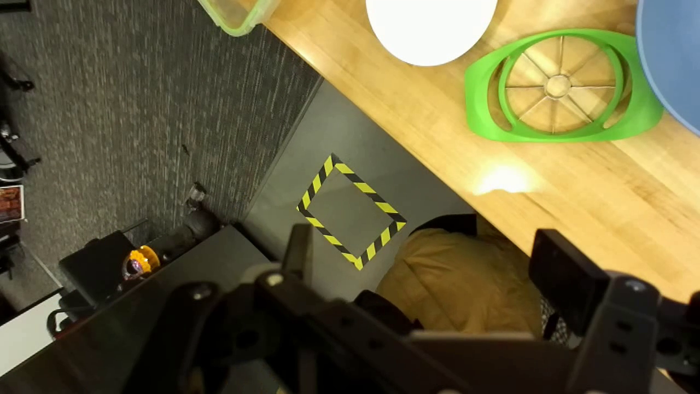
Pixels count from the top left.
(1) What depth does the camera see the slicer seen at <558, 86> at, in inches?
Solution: 17.7 in
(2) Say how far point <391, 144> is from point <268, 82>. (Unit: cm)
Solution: 71.8 cm
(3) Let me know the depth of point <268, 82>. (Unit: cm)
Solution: 198.8 cm
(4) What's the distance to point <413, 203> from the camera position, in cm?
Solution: 182.1 cm
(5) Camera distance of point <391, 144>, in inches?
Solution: 68.8 in
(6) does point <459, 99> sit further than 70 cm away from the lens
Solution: no
